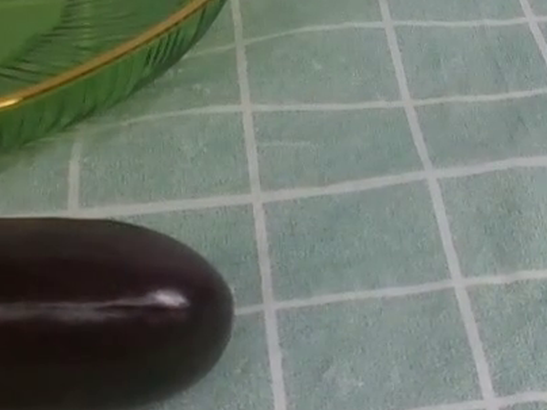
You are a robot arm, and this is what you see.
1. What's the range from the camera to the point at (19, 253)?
The point at (19, 253) sits about 275 millimeters away.
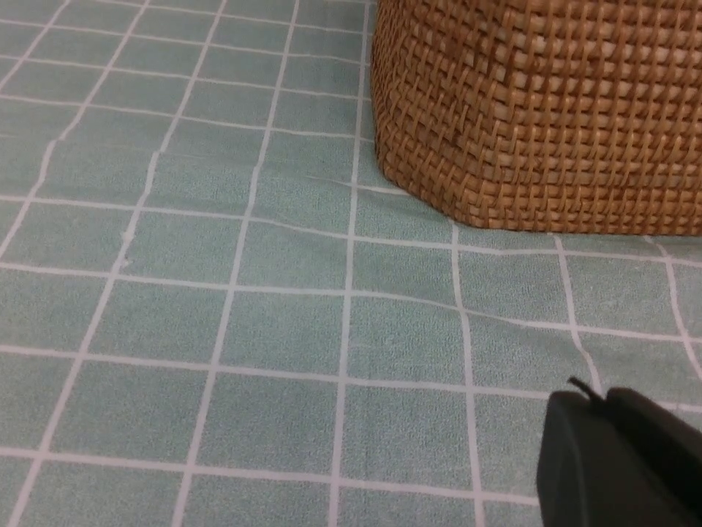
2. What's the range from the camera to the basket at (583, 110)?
The basket at (583, 110) sits about 269 millimeters away.
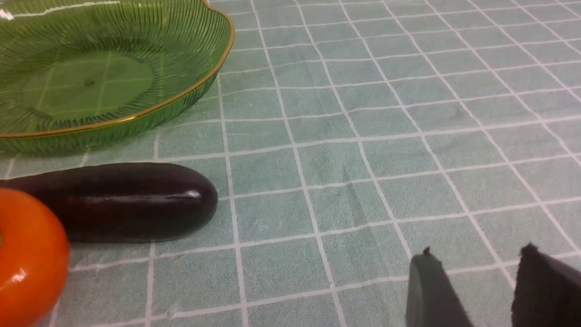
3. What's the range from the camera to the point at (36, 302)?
The point at (36, 302) sits about 211 millimeters away.
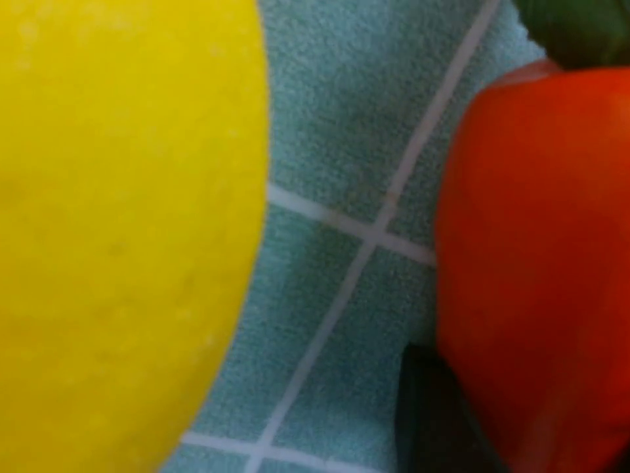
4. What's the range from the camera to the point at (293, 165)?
The point at (293, 165) sits about 96 millimeters away.
